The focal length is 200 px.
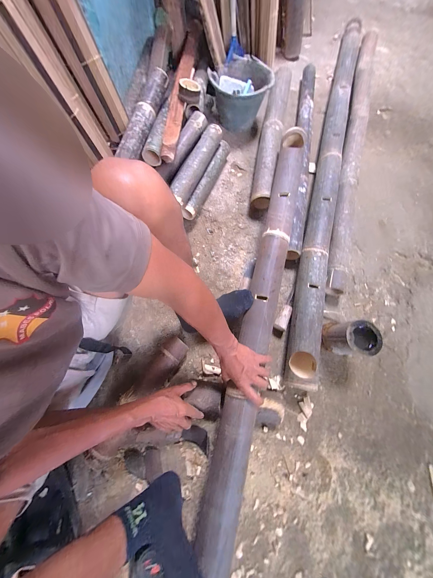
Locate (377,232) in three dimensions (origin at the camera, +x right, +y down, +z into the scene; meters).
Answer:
(0.629, -0.220, 0.779)

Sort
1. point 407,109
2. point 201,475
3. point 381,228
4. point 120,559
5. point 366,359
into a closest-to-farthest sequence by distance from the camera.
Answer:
point 120,559, point 201,475, point 366,359, point 381,228, point 407,109

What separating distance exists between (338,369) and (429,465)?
0.32 metres

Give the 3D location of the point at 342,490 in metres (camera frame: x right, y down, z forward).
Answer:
(0.341, 0.543, 0.537)

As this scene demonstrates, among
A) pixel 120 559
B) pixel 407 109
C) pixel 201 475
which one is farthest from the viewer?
pixel 407 109

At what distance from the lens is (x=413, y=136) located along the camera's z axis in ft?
3.07

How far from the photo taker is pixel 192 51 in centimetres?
86.5

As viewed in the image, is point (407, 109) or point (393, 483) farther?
point (407, 109)

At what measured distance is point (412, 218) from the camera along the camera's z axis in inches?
31.58

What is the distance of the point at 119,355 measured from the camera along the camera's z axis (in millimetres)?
602

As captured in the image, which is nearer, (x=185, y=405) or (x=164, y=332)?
(x=185, y=405)

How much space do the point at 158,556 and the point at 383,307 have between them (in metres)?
0.94

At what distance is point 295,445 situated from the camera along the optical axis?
0.57m

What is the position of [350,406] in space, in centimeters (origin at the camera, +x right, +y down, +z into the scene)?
(40.3, 35.5, 60.0)

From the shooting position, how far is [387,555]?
502 mm

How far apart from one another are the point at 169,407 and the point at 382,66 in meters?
1.92

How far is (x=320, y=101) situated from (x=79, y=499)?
1.78m

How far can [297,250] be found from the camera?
67.9 cm

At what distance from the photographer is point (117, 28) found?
0.70m

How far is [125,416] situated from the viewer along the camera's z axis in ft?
1.29

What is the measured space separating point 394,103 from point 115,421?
1.73 meters

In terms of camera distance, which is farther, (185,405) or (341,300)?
(341,300)

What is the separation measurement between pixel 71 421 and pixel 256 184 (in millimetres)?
865
